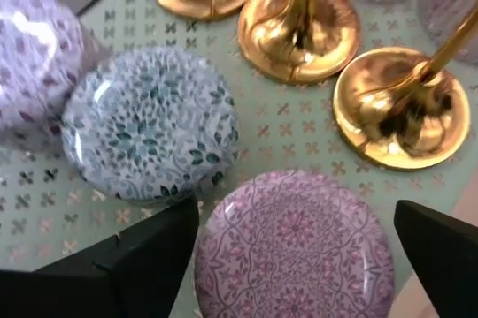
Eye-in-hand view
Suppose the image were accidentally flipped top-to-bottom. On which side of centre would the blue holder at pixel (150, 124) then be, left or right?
Left.
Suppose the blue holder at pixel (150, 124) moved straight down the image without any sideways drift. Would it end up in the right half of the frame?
No.
